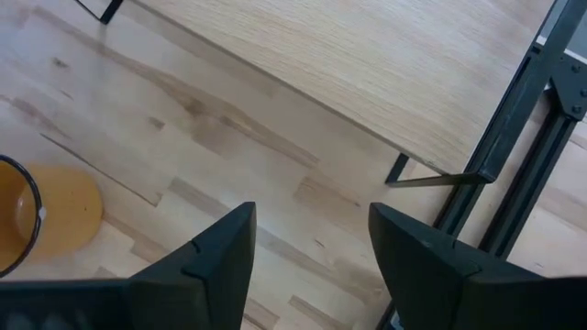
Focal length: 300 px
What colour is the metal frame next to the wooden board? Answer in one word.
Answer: Black
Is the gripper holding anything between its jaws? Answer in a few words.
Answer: No, nothing is held
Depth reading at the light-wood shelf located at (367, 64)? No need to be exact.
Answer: Relative to the camera, the light-wood shelf located at (367, 64) sits at a depth of 203 mm.
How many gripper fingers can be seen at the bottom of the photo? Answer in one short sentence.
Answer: There are two gripper fingers.
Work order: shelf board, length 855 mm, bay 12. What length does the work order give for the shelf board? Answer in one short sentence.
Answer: The work order gives a length of 855 mm.
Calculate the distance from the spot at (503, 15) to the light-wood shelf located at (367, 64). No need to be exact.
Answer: The segment joining the spot at (503, 15) and the light-wood shelf located at (367, 64) has a length of 102 mm.
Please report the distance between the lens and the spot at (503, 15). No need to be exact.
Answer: The camera sees the spot at (503, 15) at a depth of 205 mm.
